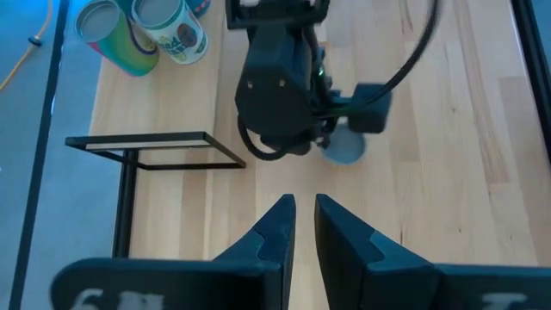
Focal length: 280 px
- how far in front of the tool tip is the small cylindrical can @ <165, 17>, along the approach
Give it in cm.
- 27.2 centimetres
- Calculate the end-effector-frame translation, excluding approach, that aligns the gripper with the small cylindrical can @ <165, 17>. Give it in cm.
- 14.6 centimetres left / 10.1 centimetres up
